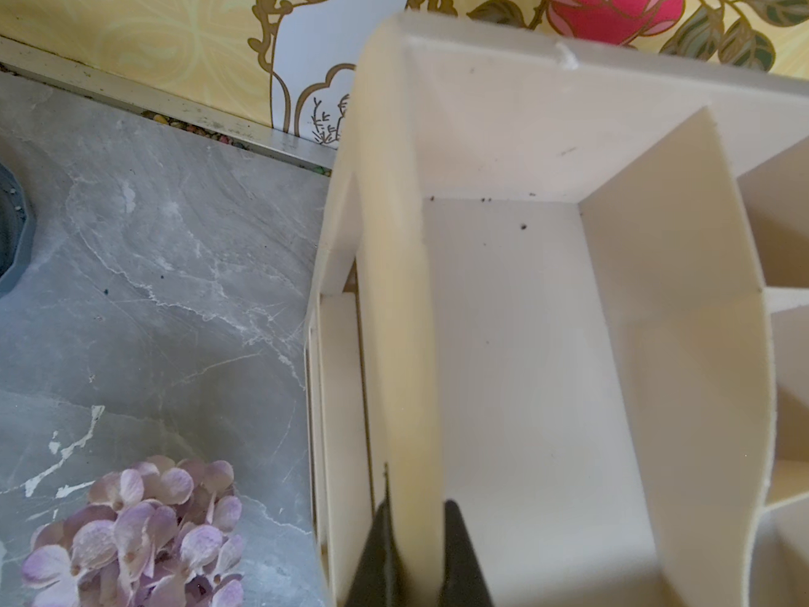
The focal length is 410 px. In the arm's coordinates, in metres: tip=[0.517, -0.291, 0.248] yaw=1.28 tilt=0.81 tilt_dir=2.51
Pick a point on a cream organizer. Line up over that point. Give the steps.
Cream organizer: at (616, 417)
Going straight down, the gripper lands at: (305, 453)
Error right in the picture ≈ 0.113 m
Error up in the picture ≈ 0.023 m
Picture right, in the arm's axes = (cos(yaw), sin(yaw)) = (cos(1.28), sin(1.28)) = (0.287, 0.958)
Picture up, in the arm's axes = (-sin(yaw), cos(yaw)) = (-0.958, 0.287)
Move = error right * picture right + error up * picture up = 0.113 * (0.287, 0.958) + 0.023 * (-0.958, 0.287) = (0.010, 0.115) m
Goal = tip + move = (0.517, -0.291) + (0.010, 0.115) = (0.527, -0.176) m
Length of the move = sqrt(0.010^2 + 0.115^2) = 0.115 m
Lined up before moving (within 0.02 m)? 0.115 >= 0.02, so no
